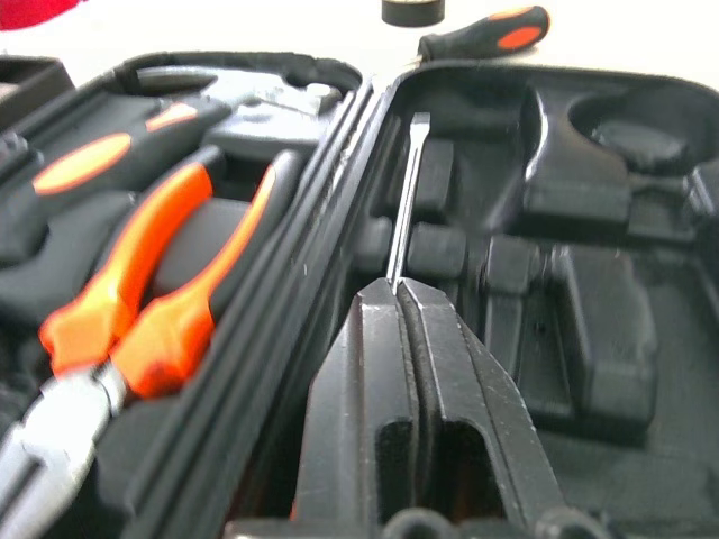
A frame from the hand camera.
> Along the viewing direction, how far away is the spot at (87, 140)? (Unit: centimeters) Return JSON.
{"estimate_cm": 18.4}
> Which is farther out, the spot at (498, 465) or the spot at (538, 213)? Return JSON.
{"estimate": "spot at (538, 213)"}
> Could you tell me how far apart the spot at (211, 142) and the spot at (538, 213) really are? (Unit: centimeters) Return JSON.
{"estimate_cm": 13.0}
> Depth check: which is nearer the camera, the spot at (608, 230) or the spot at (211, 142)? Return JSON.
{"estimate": "spot at (608, 230)"}
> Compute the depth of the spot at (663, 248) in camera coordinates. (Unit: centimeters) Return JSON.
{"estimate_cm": 14.7}
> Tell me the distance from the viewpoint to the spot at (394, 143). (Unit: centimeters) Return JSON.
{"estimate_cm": 17.9}
